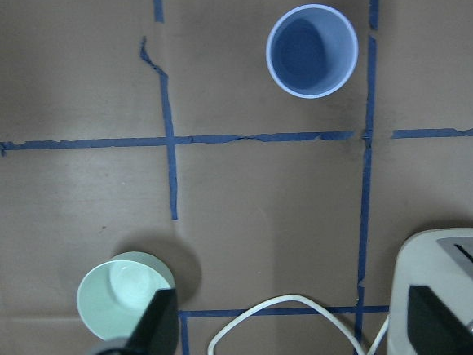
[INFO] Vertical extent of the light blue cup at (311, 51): 4 in.
